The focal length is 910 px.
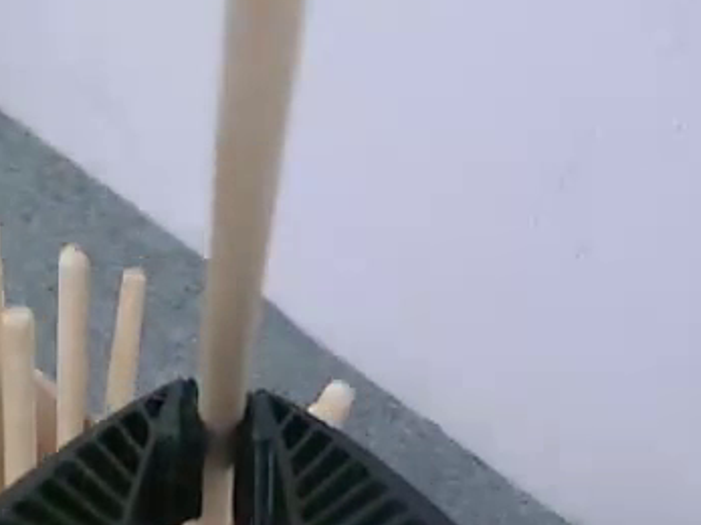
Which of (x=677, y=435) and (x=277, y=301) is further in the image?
(x=277, y=301)

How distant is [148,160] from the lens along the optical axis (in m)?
0.507

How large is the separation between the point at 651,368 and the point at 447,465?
96 millimetres

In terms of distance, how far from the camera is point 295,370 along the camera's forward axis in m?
0.437

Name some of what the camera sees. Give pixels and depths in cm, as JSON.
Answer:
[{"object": "plain white wall", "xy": [592, 47], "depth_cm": 35.2}]

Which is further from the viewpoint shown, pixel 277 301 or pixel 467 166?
pixel 277 301

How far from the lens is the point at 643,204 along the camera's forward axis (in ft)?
1.194

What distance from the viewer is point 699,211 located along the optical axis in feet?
1.159

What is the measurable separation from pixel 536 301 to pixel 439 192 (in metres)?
0.064

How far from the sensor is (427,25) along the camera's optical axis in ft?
1.266

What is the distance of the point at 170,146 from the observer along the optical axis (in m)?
0.493

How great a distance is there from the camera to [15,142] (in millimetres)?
503

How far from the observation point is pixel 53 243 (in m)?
0.446

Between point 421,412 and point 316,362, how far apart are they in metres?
0.060

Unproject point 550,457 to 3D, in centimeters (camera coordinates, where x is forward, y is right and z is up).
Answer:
(42.9, 9.1, -8.9)

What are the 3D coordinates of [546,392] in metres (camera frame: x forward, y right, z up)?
(0.419, 0.087, -0.058)

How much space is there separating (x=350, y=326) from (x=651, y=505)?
0.522ft
